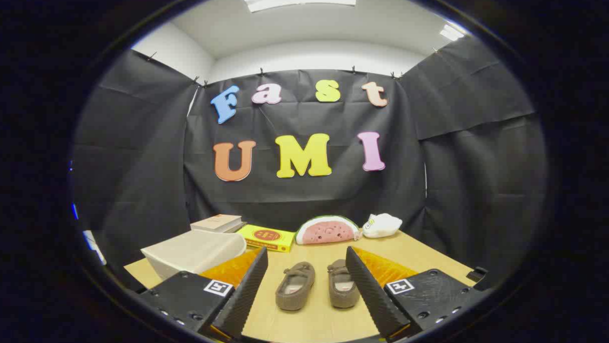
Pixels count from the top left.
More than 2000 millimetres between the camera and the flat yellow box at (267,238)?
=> no
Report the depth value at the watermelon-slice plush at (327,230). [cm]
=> 67.9 centimetres
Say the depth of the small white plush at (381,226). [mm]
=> 648 millimetres
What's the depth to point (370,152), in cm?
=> 101.4 centimetres
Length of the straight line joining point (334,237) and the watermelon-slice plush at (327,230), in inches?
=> 2.1 inches
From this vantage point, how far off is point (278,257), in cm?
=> 55.5 centimetres
